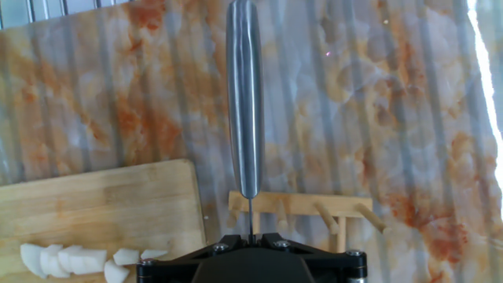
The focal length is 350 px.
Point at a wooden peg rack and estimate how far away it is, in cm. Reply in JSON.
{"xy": [281, 203], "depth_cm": 39.3}
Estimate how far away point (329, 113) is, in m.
0.403
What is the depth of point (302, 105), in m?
0.404
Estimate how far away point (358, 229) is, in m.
0.405
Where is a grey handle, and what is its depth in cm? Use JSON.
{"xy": [244, 34], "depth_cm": 16.1}
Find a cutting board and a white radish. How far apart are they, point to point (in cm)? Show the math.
Cutting board: at (130, 207), depth ~ 39.7 cm
White radish: at (126, 256), depth ~ 38.6 cm
Offset in the image plane ~ 5.2 cm
Depth offset = 39.7 - 38.6 = 1.1 cm
Straight-line distance = sqrt(offset in the image plane**2 + depth offset**2) = sqrt(5.2**2 + 1.1**2) = 5.3 cm
